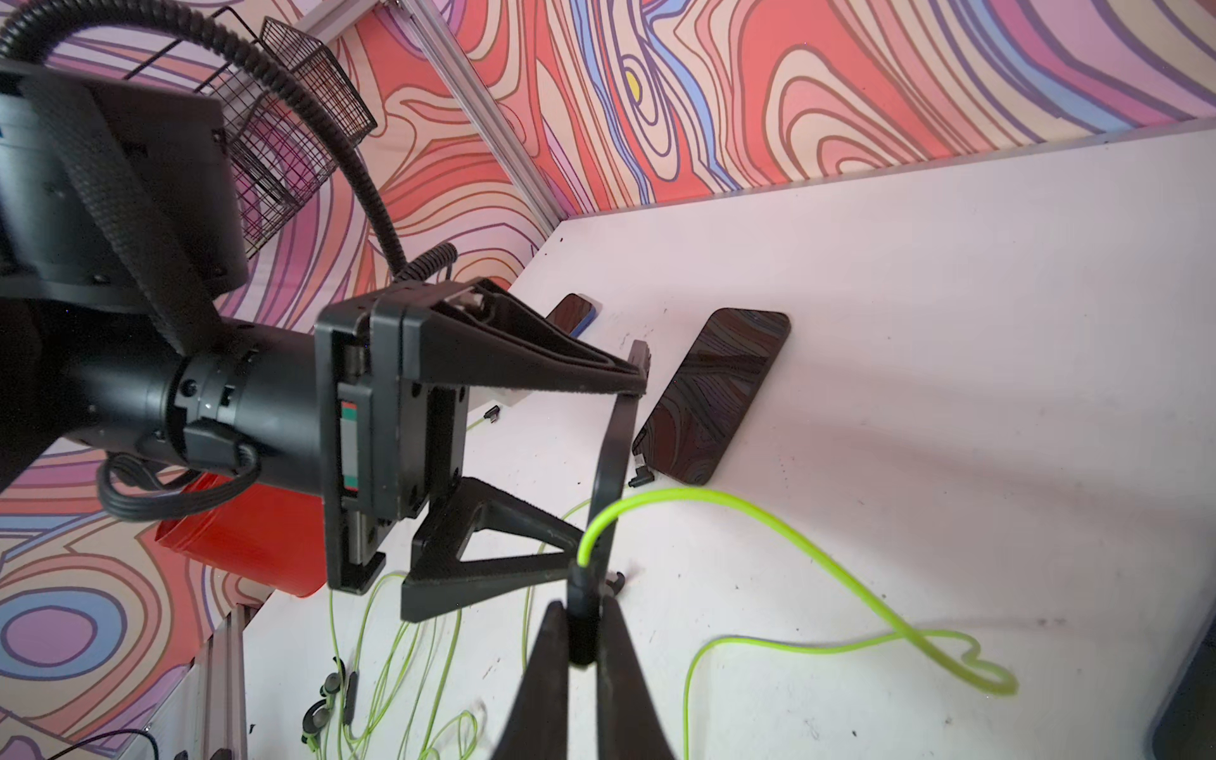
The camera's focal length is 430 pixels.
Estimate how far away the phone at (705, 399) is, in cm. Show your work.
Actual span ≈ 15.1 cm
Edge pixels: (664, 473), (755, 310)
Apparent span = √((755 - 664)² + (473 - 310)²) = 187 px
Distance from the camera = focal length · actual span / apparent span = 430 · 15.1 / 187 = 34.7 cm
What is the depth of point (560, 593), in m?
0.315
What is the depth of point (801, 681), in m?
0.209
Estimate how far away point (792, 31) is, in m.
0.377
